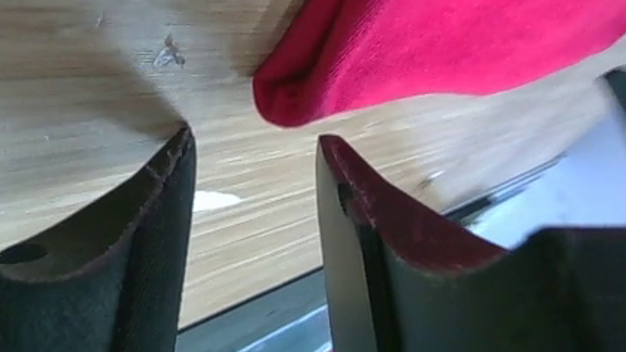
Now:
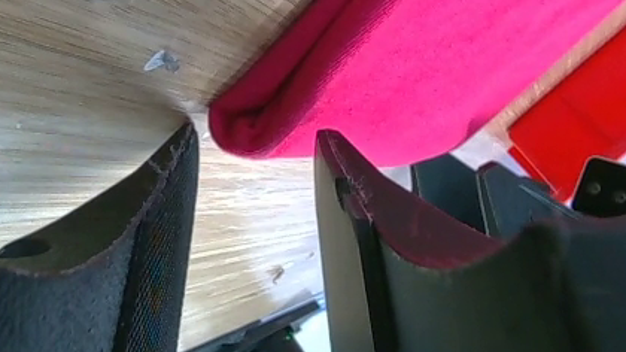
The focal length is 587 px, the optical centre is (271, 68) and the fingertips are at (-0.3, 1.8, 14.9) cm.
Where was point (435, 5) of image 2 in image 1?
out of view
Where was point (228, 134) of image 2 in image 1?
[271, 105]
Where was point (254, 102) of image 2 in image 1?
[290, 70]
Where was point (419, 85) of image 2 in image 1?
[509, 10]
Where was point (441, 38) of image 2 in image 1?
out of view
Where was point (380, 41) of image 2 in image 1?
out of view
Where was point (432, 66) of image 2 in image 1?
out of view
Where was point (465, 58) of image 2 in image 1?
out of view
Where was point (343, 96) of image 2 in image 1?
[397, 45]
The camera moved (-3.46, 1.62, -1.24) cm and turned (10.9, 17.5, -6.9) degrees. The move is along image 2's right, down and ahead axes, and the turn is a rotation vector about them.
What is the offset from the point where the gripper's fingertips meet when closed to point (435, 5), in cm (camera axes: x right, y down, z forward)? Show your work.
Match in image 1: out of view, so can't triangulate
Depth ≈ 15.4 cm
Right of the camera = (x - centre x) × depth / focal length = (435 - 271) × 15.4 / 587 = 4.3 cm
Down from the camera = (y - centre y) × depth / focal length = (5 - 68) × 15.4 / 587 = -1.7 cm
Offset = (right, down, depth) - fingertips = (4.3, -1.7, 15.4) - (-0.3, 1.8, 14.9) = (4.6, -3.5, 0.5) cm
Between the fingers? no
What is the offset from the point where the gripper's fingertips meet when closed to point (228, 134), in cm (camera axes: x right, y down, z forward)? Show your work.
Match in image 1: (271, 105)
Lens distortion: small
Without the rotation = (271, 105) rotated by (-10.9, -17.5, 6.9) degrees = (71, 214)
Shift in x = 71 - 228 = -157 px
Pixels from centre = 71 - 271 = -200 px
Depth = (focal length × move right - pixels from centre × move ahead) / shift = (587 × (-3.46) - (-200) × (-1.24)) / (-157) = (-2031.02 - 248) / (-157) = -2279.02 / (-157) = 14.5 cm
Right of the camera = (x - centre x) × depth / focal length = (228 - 271) × 14.5 / 587 = -1.1 cm
Down from the camera = (y - centre y) × depth / focal length = (134 - 68) × 14.5 / 587 = 1.6 cm
Offset = (right, down, depth) - fingertips = (-1.1, 1.6, 14.5) - (-0.3, 1.8, 14.9) = (-0.8, -0.2, -0.4) cm
Between the fingers? yes
